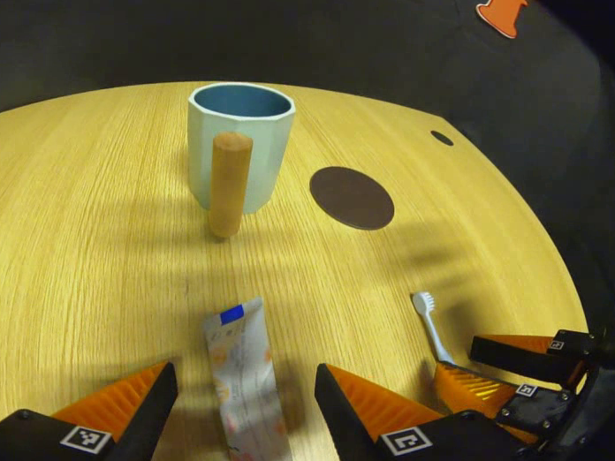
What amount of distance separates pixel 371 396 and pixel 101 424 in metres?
0.108

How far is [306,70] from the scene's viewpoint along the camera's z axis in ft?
1.370

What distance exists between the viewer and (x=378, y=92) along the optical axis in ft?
1.590

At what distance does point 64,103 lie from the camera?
288 millimetres

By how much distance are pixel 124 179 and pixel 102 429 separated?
0.234 m

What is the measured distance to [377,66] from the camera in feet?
1.387

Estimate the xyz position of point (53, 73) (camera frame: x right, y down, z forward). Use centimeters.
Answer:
(-38.6, -32.1, 25.1)

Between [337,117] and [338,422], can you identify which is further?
[337,117]

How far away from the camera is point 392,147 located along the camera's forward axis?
1.267 feet

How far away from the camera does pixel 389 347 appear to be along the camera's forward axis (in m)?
0.184

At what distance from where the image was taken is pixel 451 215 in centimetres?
32.1

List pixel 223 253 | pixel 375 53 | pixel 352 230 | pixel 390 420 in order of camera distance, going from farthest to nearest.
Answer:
pixel 375 53 → pixel 352 230 → pixel 223 253 → pixel 390 420

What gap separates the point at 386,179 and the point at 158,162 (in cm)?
24.8

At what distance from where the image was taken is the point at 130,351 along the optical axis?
0.129 metres

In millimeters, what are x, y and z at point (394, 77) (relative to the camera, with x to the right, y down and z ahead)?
(185, -327, 449)

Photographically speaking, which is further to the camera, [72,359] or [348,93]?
[348,93]

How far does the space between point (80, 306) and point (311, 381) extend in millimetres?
162

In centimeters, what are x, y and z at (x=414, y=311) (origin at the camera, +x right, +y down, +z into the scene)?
(9.1, 7.1, 21.1)

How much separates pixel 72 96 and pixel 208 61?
24.5cm

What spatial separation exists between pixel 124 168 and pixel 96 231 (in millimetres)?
88

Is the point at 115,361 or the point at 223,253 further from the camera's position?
the point at 223,253

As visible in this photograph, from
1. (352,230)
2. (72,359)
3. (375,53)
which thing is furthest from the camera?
(375,53)

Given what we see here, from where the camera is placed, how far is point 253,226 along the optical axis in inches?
8.57
